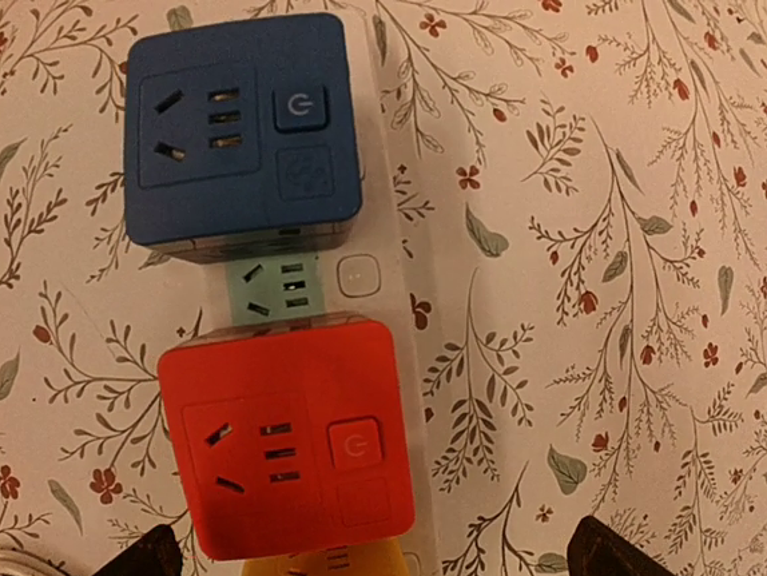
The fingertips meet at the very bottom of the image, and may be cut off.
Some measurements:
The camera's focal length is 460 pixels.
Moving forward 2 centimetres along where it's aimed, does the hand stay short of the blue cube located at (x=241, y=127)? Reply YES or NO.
YES.
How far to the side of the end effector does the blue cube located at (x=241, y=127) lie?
Left: 32 millimetres.
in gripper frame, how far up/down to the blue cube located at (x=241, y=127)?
Up: 87 millimetres.
